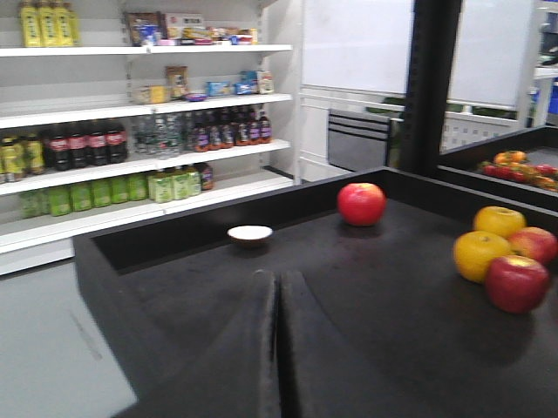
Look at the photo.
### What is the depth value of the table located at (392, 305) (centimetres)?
62.8 centimetres

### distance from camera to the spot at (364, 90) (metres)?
2.054 metres

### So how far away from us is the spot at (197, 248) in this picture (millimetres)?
801 millimetres

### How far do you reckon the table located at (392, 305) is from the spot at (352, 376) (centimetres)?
59.4 centimetres

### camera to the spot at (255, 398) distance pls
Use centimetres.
6.2 centimetres

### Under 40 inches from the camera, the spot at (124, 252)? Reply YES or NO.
YES

